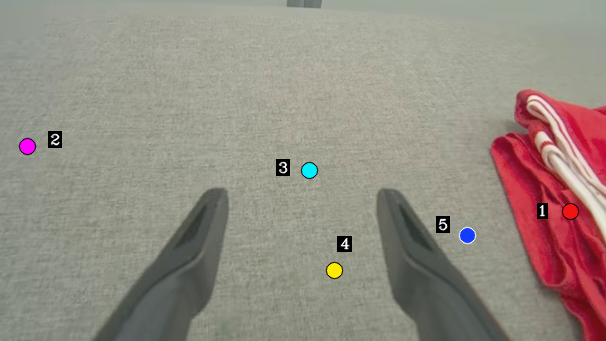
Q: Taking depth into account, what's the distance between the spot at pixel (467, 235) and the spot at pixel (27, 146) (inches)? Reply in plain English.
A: About 8.9 inches apart.
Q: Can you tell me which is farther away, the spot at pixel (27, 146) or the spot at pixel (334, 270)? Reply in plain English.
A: The farther one is the spot at pixel (27, 146).
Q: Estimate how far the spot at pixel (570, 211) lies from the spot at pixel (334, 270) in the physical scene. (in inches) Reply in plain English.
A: That's roughly 4.7 inches.
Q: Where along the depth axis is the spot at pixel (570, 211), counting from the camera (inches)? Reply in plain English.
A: 7.2 inches from the camera.
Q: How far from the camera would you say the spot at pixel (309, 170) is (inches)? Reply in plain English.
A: Estimated at 7.8 inches.
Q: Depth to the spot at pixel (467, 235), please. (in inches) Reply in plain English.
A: Close to 7.1 inches.
